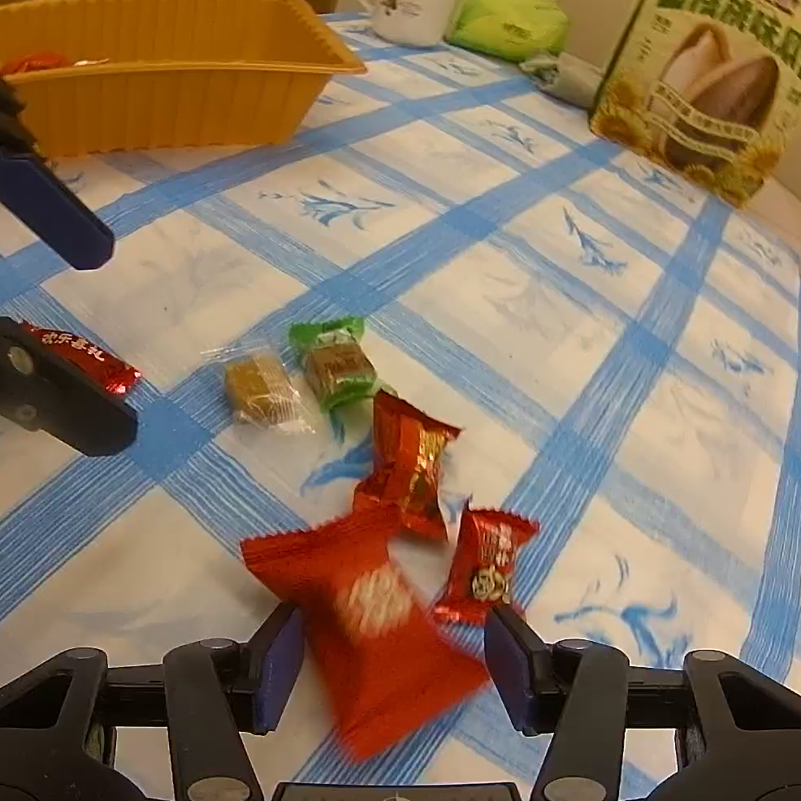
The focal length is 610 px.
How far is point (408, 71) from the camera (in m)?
0.471
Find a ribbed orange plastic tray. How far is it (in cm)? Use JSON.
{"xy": [205, 65], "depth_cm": 24.4}
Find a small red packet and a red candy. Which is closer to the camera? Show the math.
Small red packet: at (390, 674), depth ≈ 14.6 cm
Red candy: at (119, 374), depth ≈ 20.1 cm
Compare the depths: 14.6 < 20.1
Closer to the camera: small red packet
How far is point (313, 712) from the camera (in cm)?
16.1
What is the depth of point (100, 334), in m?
0.215
